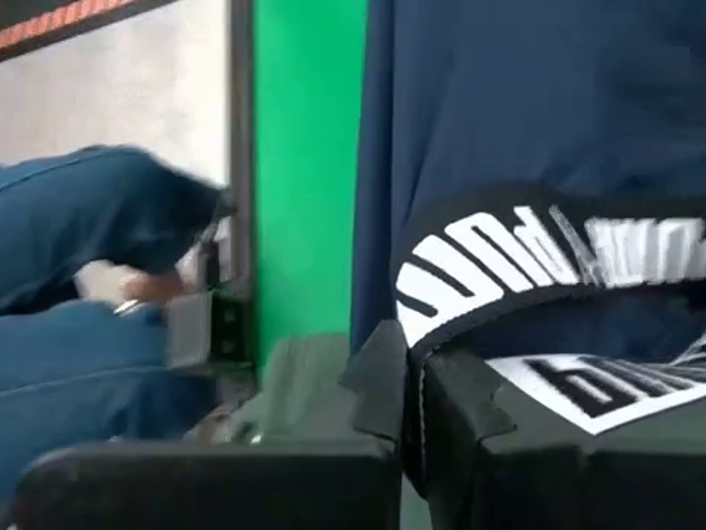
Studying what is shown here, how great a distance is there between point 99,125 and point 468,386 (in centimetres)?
180.1

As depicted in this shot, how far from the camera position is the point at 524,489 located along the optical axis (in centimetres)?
4.7

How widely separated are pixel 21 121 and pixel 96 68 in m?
0.353

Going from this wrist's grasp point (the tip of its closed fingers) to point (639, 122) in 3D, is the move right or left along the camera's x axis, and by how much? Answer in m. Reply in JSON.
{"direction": "right", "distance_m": 0.108}

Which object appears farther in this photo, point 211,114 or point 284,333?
point 211,114

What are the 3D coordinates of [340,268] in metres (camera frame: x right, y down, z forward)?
(-0.008, 0.002, 0.311)

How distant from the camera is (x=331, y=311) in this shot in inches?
12.03

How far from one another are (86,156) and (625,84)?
0.634 m

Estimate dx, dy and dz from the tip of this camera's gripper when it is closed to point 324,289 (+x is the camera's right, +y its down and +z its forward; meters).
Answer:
(-0.030, -0.003, 0.202)

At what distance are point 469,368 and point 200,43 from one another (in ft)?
5.531

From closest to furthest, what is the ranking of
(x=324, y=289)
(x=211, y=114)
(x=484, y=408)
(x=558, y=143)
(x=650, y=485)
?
(x=650, y=485) → (x=484, y=408) → (x=558, y=143) → (x=324, y=289) → (x=211, y=114)

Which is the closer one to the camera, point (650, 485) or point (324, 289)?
point (650, 485)

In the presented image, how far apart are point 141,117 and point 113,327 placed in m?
1.196

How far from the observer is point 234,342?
0.946 ft

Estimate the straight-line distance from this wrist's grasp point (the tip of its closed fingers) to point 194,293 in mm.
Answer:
202

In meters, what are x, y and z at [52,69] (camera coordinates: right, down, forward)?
(-1.092, -0.708, 1.733)

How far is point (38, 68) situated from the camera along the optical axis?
1761mm

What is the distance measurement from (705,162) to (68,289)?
0.681 meters

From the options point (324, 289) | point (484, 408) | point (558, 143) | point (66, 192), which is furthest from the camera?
point (66, 192)

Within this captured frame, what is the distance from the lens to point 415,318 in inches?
4.04

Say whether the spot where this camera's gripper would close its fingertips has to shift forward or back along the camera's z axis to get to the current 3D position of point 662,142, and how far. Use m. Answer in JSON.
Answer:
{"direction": "forward", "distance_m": 0.085}

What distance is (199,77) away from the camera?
1481mm

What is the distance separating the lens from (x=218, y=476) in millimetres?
34

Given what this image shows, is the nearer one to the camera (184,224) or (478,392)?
(478,392)

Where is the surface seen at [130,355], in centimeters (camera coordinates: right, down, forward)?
(-24.1, 9.8, 51.7)

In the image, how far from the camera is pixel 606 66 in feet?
0.662

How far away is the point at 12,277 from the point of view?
1.873 ft
